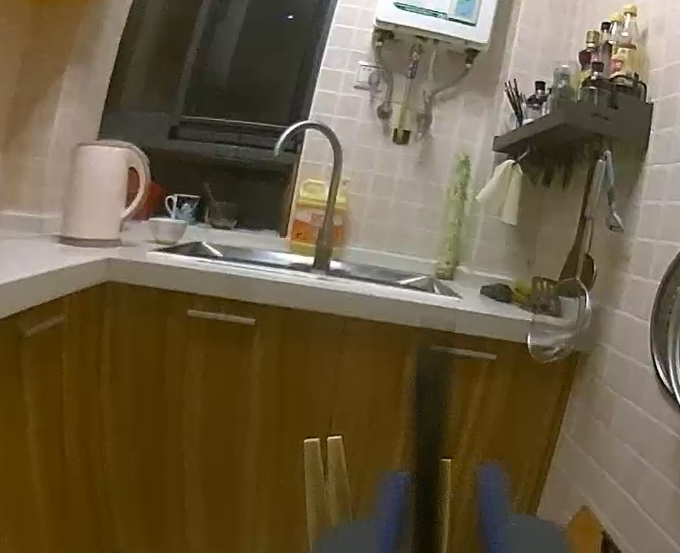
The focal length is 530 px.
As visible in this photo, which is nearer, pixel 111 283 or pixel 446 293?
pixel 111 283

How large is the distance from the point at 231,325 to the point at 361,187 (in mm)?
728

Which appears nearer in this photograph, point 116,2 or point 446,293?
point 446,293

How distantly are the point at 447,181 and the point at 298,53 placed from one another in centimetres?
65.0

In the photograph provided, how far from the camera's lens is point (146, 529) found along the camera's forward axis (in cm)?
113.2

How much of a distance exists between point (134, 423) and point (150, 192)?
76.5cm

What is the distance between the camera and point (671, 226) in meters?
0.80

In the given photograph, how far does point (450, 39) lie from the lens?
145.0 cm

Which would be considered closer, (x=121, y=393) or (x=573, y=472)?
(x=573, y=472)

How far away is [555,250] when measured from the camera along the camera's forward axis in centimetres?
119.4

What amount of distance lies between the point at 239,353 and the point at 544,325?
63.4cm

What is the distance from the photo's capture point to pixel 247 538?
113.3 cm

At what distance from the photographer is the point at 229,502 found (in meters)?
1.12

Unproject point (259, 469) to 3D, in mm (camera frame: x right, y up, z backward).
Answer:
(-190, -419, -1107)

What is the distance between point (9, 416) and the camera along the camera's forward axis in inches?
27.91

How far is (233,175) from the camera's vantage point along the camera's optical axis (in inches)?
66.00

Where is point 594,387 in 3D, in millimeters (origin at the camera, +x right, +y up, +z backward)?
(523, -223, -977)

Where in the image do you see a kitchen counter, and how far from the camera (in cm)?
(17,282), 70.4 cm
